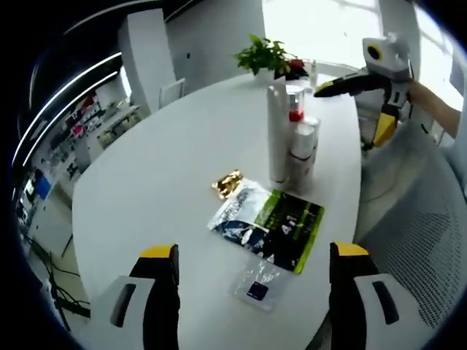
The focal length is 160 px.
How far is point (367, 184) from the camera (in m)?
0.275
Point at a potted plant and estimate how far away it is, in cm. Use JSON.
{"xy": [265, 57], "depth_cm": 74.4}
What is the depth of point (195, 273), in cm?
18.6
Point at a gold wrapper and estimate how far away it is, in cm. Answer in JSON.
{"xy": [226, 185], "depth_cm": 29.7}
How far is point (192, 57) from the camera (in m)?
2.101
